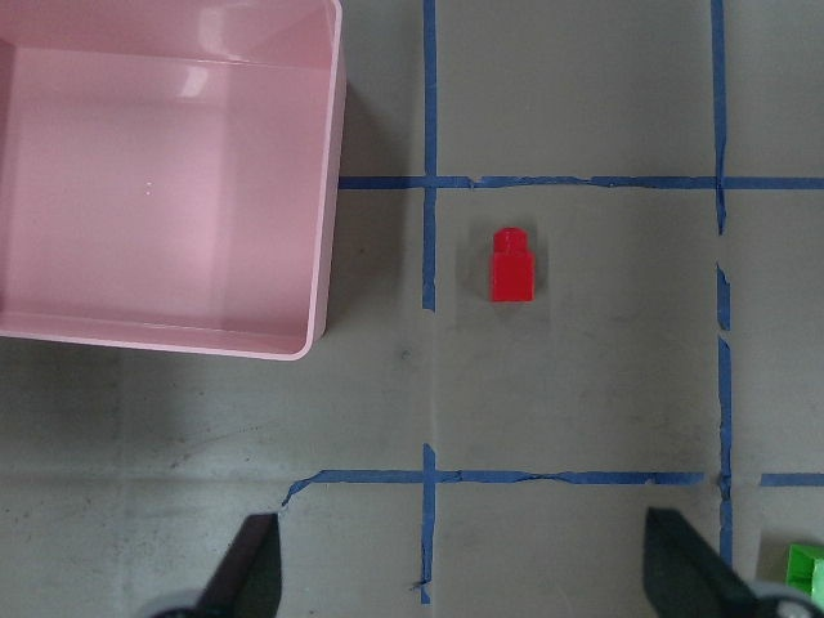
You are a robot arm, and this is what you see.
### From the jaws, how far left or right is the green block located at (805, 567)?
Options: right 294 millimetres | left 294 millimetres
right 294 millimetres

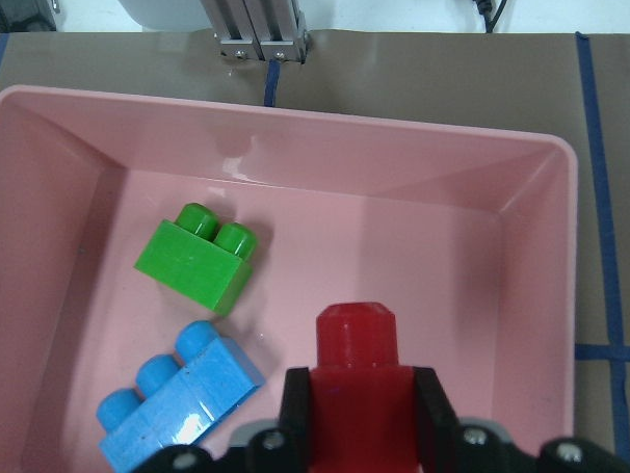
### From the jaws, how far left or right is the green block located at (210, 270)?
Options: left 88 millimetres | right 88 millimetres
left 88 millimetres

